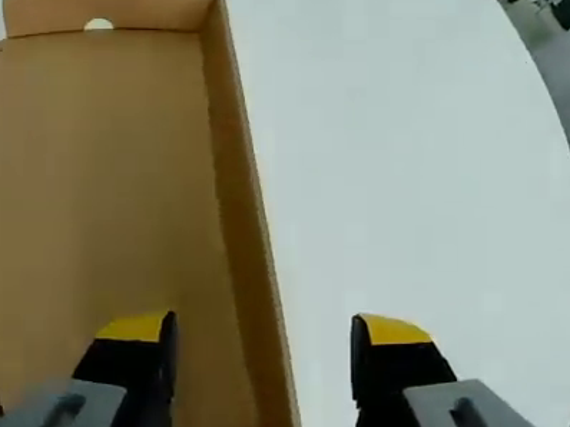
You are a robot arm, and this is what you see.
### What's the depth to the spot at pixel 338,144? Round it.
about 25 centimeters

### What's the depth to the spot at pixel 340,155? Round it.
about 25 centimeters

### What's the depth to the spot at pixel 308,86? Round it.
about 26 centimeters

